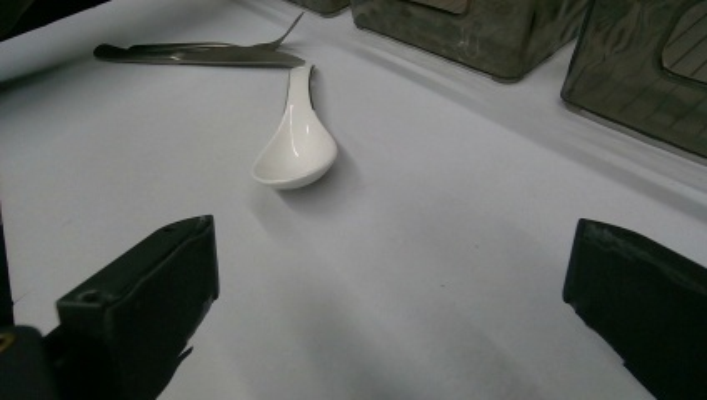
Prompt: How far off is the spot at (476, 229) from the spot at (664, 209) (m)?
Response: I get 0.072 metres.

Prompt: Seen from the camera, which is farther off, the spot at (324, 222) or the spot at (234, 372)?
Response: It would be the spot at (324, 222).

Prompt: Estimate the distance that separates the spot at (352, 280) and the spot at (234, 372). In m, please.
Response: Around 0.055 metres, point to point.

